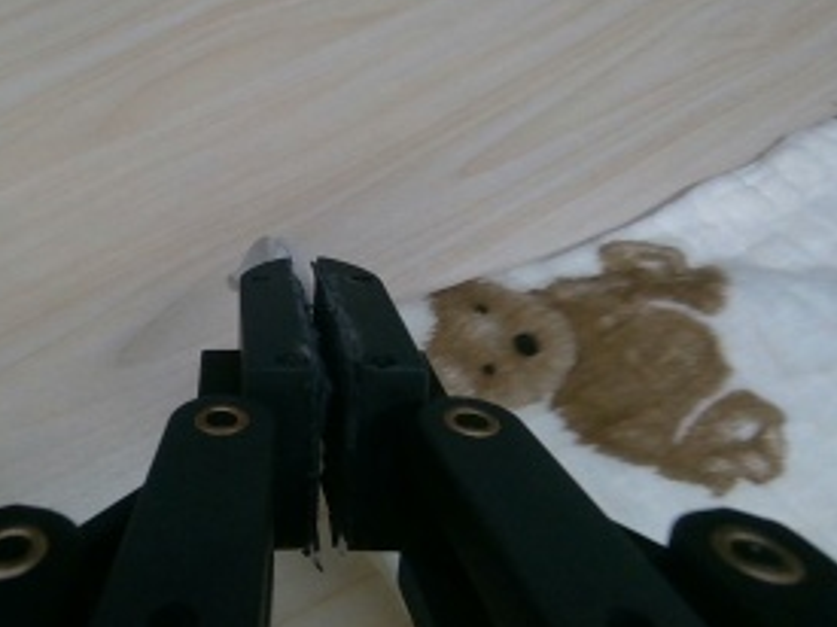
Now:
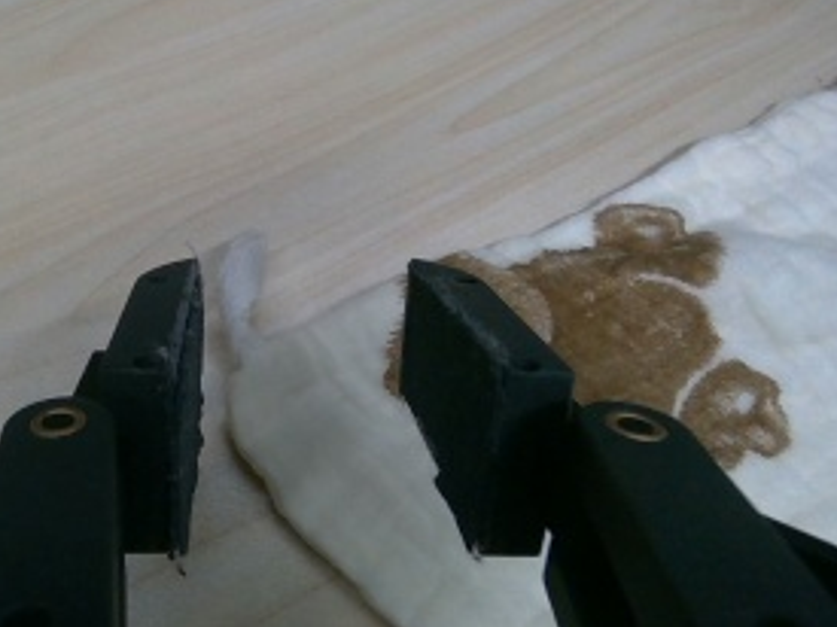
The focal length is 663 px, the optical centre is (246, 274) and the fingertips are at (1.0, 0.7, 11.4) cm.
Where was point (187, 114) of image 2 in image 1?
[216, 170]
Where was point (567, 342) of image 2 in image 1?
[588, 366]
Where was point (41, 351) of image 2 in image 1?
[93, 389]
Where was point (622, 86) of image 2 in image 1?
[627, 124]
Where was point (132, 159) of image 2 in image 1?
[168, 215]
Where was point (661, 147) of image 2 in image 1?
[665, 184]
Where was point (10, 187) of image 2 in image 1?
[65, 244]
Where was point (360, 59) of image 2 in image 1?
[376, 109]
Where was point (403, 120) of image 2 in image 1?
[414, 166]
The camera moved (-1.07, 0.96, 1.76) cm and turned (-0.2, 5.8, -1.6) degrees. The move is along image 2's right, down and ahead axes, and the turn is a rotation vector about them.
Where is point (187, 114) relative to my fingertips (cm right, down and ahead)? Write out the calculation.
In image 1: (216, 170)
Lens distortion: small
Corrected for the turn = (216, 170) rotated by (0.2, -5.8, 1.6) degrees = (151, 165)
Parallax in y = 165 - 114 = 51 px
Pixels from centre = 165 - 274 = -109 px
Depth = (focal length · move down - pixels from centre · move ahead) / parallax = (663 · 0.96 - (-109) · 1.76) / 51 = (636.48 - (-191.84)) / 51 = 828.32 / 51 = 16.2 cm
Right of the camera = (x - centre x) · depth / focal length = (187 - 246) · 16.2 / 663 = -1.4 cm
Down from the camera = (y - centre y) · depth / focal length = (114 - 274) · 16.2 / 663 = -3.9 cm
Offset = (right, down, depth) - fingertips = (-1.4, -3.9, 16.2) - (1.0, 0.7, 11.4) = (-2.4, -4.6, 4.8) cm
Between the fingers? no
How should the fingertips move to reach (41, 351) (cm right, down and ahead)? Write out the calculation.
In image 1: (93, 389)
Lens distortion: small
Corrected for the turn = (93, 389) rotated by (0.2, -5.8, 1.6) degrees = (17, 385)
Parallax in y = 385 - 351 = 34 px
Pixels from centre = 385 - 274 = 111 px
Depth = (focal length · move down - pixels from centre · move ahead) / parallax = (663 · 0.96 - 111 · 1.76) / 34 = (636.48 - 195.36) / 34 = 441.12 / 34 = 13.0 cm
Right of the camera = (x - centre x) · depth / focal length = (41 - 246) · 13.0 / 663 = -4.0 cm
Down from the camera = (y - centre y) · depth / focal length = (351 - 274) · 13.0 / 663 = 1.5 cm
Offset = (right, down, depth) - fingertips = (-4.0, 1.5, 13.0) - (1.0, 0.7, 11.4) = (-5.0, 0.8, 1.6) cm
Between the fingers? no
